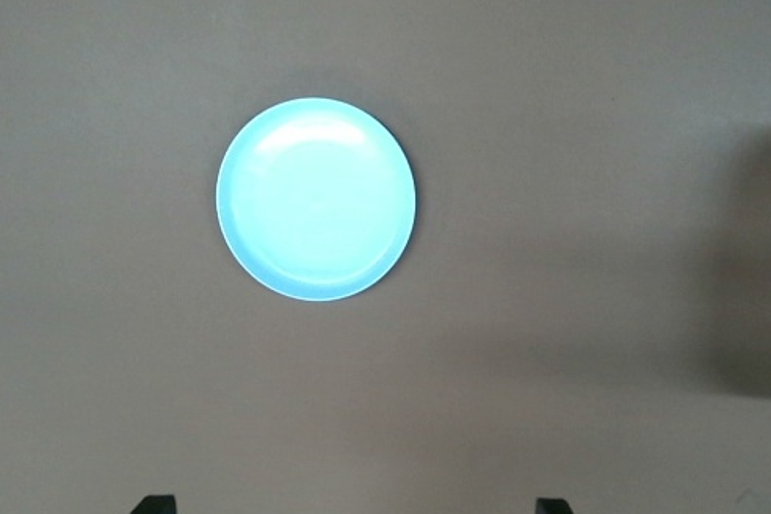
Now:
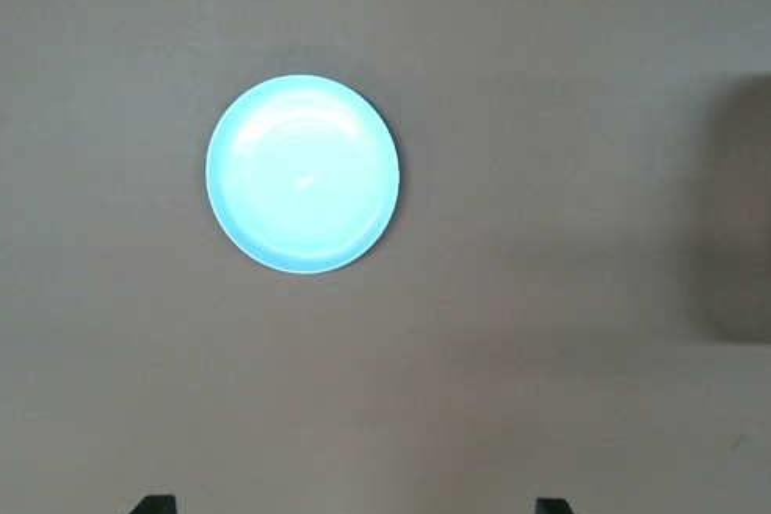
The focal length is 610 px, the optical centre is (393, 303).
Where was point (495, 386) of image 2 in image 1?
[499, 424]
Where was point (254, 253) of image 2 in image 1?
[261, 275]
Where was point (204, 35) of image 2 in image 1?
[223, 50]
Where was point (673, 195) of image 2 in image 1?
[693, 243]
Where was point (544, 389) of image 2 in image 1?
[549, 430]
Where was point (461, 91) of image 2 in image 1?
[484, 124]
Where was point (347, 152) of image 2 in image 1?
[363, 179]
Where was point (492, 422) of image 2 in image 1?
[494, 460]
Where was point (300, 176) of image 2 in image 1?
[313, 200]
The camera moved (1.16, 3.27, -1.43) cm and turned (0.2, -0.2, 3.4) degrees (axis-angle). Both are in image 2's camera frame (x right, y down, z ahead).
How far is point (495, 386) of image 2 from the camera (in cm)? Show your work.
Same point in image 1: (499, 424)
Lens distortion: small
Corrected for the turn = (499, 424) rotated by (-0.2, 0.2, -3.4) degrees = (508, 420)
Disparity in y = 420 − 386 = 34 px
Pixels from centre = 420 − 303 = 117 px
Depth = (focal length × move down − pixels from centre × move ahead) ÷ disparity = (610 × 3.27 − 117 × (-1.43)) ÷ 34 = (1994.7 − (-167.31)) ÷ 34 = 2162.01 ÷ 34 = 63.6 cm
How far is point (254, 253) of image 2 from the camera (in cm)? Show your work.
Same point in image 1: (261, 275)
Lens distortion: small
Corrected for the turn = (261, 275) rotated by (-0.2, 0.2, -3.4) degrees = (262, 285)
Disparity in y = 285 − 253 = 32 px
Pixels from centre = 285 − 303 = -18 px
Depth = (focal length × move down − pixels from centre × move ahead) ÷ disparity = (610 × 3.27 − (-18) × (-1.43)) ÷ 32 = (1994.7 − 25.74) ÷ 32 = 1968.96 ÷ 32 = 61.5 cm
